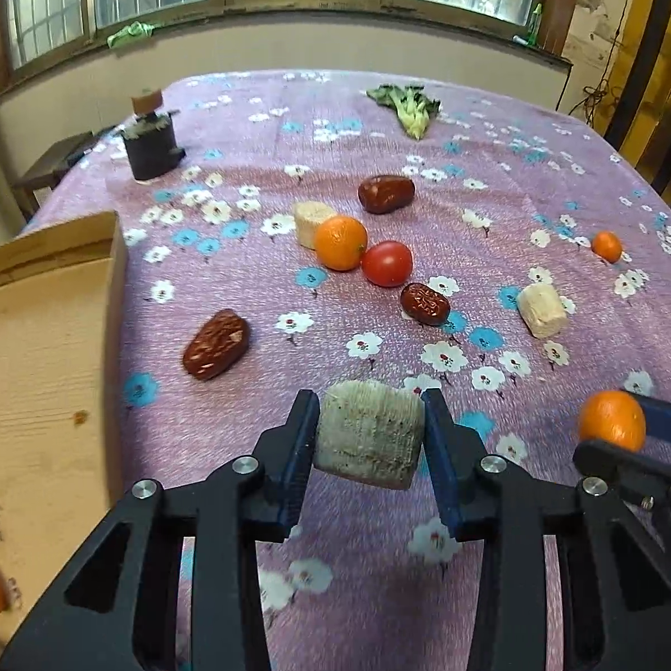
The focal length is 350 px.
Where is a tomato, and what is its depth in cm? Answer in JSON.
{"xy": [387, 262], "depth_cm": 21.6}
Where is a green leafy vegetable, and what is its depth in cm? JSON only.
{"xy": [410, 107], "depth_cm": 40.0}
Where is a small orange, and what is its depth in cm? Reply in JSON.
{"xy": [608, 247], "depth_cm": 27.3}
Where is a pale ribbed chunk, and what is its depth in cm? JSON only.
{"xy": [369, 432], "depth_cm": 9.7}
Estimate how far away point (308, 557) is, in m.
0.125
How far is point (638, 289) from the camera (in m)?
0.268
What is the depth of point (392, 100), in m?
0.438
